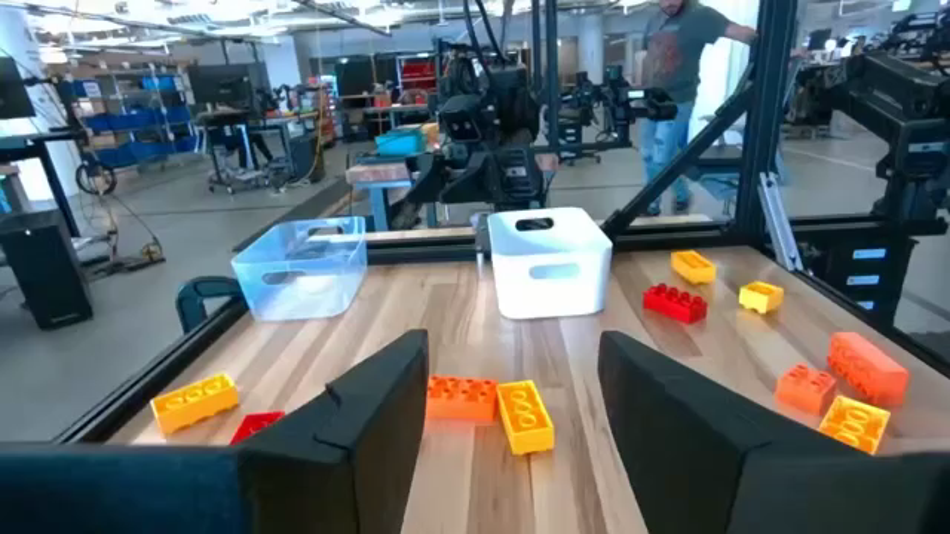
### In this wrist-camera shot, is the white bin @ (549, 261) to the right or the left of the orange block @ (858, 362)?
left

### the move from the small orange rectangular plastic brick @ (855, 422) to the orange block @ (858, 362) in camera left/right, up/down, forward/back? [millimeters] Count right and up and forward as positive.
+54, +29, +65

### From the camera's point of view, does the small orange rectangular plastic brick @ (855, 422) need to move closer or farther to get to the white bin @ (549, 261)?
farther

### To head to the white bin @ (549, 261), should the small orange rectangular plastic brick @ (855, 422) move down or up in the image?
up

